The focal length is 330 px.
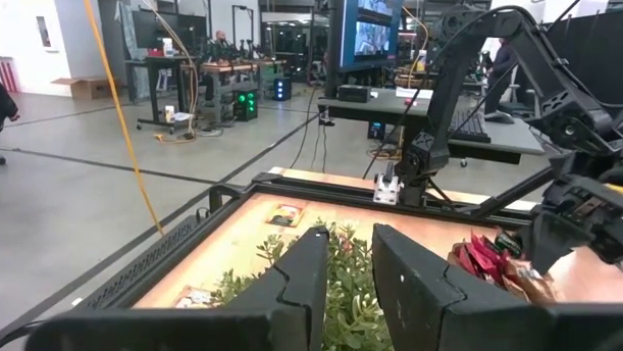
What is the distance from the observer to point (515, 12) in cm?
49.5

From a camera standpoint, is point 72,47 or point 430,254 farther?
point 72,47

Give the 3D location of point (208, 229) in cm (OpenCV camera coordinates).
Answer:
(-19.2, 10.0, 61.9)

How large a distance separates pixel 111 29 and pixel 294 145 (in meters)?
3.724

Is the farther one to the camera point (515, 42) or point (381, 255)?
point (515, 42)

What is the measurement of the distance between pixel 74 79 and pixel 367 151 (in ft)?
16.969

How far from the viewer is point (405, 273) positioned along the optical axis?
0.074 metres

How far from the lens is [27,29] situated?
5300 millimetres

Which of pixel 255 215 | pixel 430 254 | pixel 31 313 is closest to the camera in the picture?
pixel 430 254

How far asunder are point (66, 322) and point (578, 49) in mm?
5328

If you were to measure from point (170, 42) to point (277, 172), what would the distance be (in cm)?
423.5

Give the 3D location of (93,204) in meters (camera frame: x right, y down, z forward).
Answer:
(-1.694, 0.225, 2.560)

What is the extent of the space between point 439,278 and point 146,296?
50.0cm

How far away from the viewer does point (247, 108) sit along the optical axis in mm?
5250

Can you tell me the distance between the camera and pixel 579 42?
3.932m

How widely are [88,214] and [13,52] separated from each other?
498.1cm

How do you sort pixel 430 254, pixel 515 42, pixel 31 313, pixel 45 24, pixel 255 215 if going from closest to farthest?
pixel 430 254 < pixel 515 42 < pixel 255 215 < pixel 31 313 < pixel 45 24

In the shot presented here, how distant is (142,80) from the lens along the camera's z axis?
502.4 cm

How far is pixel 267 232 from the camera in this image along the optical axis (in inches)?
25.20

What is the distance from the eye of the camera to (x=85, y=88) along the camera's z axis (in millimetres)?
5655

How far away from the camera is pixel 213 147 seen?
395.6 cm

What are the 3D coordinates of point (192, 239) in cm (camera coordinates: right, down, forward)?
(-20.8, 11.1, 57.7)

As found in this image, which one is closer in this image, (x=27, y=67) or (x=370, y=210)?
(x=370, y=210)
